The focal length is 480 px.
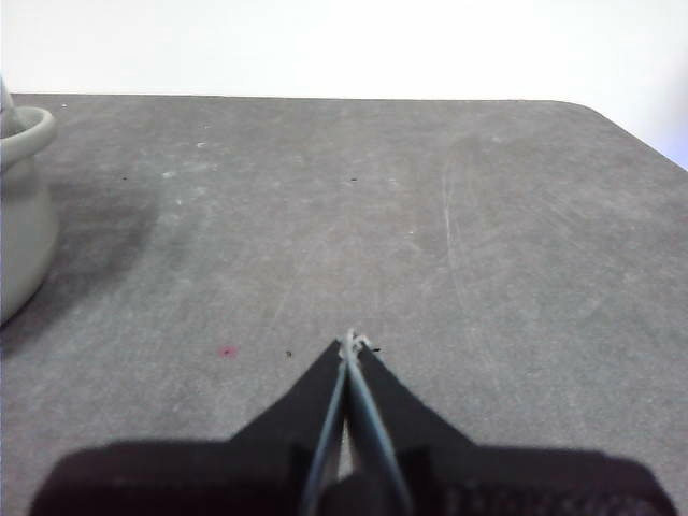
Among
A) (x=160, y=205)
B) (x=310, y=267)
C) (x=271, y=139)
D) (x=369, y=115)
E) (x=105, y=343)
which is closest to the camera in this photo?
(x=105, y=343)

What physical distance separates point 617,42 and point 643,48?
42 millimetres

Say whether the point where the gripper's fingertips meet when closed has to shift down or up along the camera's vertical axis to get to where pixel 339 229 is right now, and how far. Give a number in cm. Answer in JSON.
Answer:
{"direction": "up", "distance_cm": 4.9}

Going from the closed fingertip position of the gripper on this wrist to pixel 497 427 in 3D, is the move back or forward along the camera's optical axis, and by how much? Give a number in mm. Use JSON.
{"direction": "forward", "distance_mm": 117}

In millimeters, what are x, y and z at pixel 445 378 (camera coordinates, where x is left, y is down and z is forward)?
(-53, 70, 276)

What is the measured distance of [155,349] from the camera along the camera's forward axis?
286 millimetres

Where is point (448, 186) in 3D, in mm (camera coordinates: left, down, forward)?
(-97, -70, 486)

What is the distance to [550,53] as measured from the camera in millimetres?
701

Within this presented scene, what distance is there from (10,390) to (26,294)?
2.30 inches

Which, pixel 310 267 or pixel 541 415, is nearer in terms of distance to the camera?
pixel 541 415

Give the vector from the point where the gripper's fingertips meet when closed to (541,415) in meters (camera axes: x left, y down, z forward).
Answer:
(-0.100, 0.058, 0.124)

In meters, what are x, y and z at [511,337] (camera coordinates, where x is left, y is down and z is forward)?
(-0.100, 0.051, 0.306)

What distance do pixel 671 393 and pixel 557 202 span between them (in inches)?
9.06

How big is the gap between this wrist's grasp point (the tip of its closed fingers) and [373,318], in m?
0.184

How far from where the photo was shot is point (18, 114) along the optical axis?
0.881 ft

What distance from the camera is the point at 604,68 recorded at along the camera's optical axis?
0.714m

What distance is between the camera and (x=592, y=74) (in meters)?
0.719

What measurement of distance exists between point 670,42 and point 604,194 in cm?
38.6

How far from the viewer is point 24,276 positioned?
0.282 meters

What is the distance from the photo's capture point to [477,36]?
685mm

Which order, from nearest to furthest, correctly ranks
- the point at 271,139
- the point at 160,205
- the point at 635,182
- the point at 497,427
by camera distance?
the point at 497,427 < the point at 160,205 < the point at 635,182 < the point at 271,139

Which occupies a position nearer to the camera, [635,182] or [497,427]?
[497,427]

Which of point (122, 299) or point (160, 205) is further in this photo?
point (160, 205)

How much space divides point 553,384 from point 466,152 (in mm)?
351

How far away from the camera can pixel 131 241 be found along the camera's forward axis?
38.2cm

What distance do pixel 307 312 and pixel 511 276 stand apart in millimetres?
154

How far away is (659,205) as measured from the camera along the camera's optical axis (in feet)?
1.525
